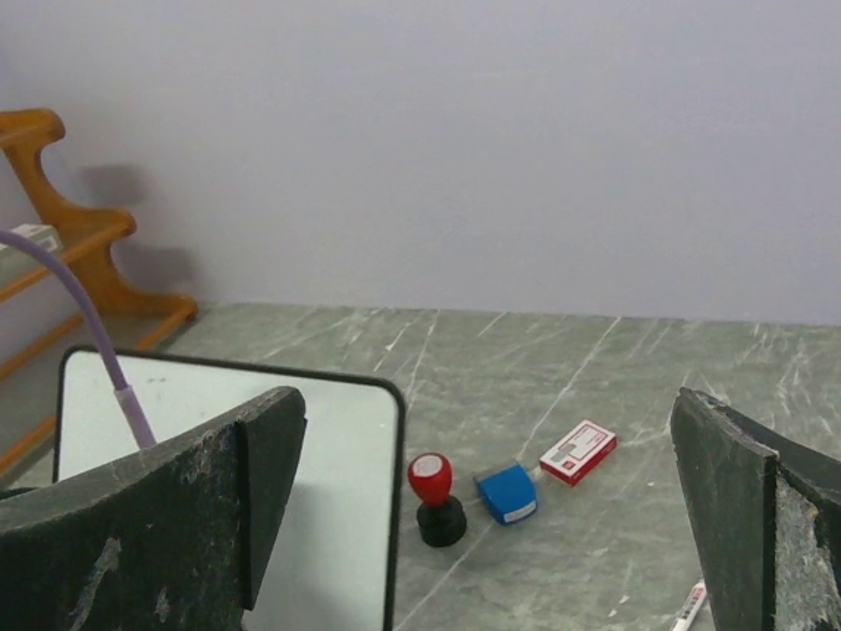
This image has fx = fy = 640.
The width across the blue block at [507, 492] works out to 1.8 in.
From the viewpoint of this photo, the whiteboard at [194, 391] is 17.2 in away.
Of the red-capped marker at [681, 625] and the blue block at [507, 492], the camera is closer to the red-capped marker.
